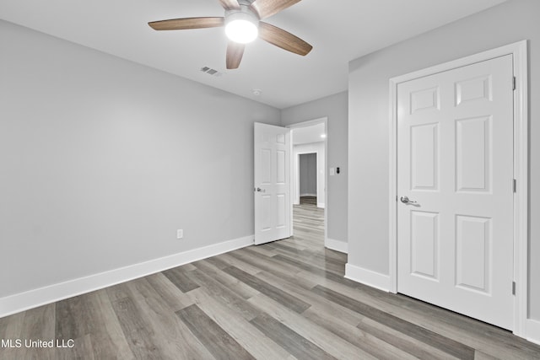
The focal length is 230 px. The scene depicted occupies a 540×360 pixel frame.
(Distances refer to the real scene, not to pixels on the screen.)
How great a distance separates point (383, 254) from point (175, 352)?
206 cm

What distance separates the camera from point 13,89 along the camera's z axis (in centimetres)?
198

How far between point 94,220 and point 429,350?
315cm

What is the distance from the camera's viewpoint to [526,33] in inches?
64.9

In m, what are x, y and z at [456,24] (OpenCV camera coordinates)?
(1.60, -1.33, 1.93)

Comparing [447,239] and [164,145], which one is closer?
[447,239]

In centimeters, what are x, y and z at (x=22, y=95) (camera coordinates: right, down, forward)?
(-221, -75, 202)

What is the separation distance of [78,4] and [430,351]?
11.8 feet

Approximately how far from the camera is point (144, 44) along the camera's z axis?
7.51ft

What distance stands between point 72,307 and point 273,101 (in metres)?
3.77

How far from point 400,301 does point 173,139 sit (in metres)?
3.14

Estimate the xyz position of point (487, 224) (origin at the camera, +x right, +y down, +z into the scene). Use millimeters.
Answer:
(1734, 357, 1804)

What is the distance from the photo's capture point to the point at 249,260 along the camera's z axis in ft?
10.5

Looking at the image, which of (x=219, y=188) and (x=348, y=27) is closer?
(x=348, y=27)

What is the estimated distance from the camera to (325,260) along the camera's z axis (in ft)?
10.6

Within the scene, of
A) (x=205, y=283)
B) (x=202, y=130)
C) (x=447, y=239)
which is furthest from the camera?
(x=202, y=130)

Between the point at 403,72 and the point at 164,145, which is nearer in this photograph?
the point at 403,72

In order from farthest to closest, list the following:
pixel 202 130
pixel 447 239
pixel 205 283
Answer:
1. pixel 202 130
2. pixel 205 283
3. pixel 447 239

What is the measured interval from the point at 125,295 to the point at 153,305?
1.33 feet

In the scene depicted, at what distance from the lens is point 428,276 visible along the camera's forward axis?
6.89 feet

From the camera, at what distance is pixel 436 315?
1.91 m

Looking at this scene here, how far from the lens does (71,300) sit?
217 centimetres

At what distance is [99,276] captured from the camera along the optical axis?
7.89ft
